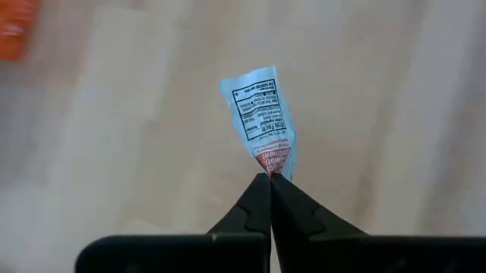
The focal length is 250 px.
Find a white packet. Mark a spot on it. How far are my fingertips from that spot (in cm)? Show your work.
Where the fingertips would meet: pixel (267, 182), depth ≈ 11.0 cm
White packet: pixel (250, 90), depth ≈ 11.2 cm
Ahead = object depth - fingertip depth = 11.2 - 11.0 = 0.2 cm
Right of the fingertips ≈ -0.7 cm
Down from the fingertips ≈ -4.1 cm
Total distance = √(ahead² + right² + down²) = √(0.2² + (-0.7)² + (-4.1)²) = 4.2 cm
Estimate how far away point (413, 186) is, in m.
0.177
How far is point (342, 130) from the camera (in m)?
0.190
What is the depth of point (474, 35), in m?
0.175
